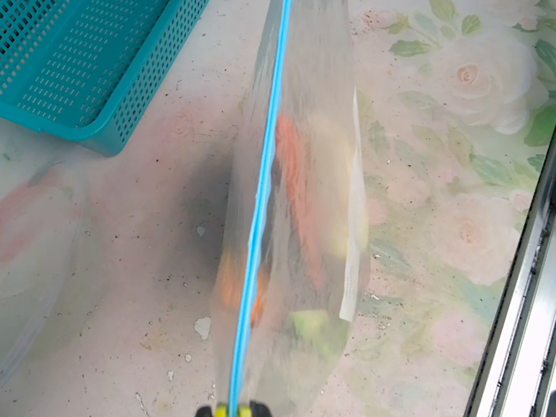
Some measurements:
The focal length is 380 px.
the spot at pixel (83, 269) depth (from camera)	0.41 meters
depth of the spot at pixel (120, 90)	0.37 meters
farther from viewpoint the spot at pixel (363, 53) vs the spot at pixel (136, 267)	the spot at pixel (363, 53)
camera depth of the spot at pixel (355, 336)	0.40 meters
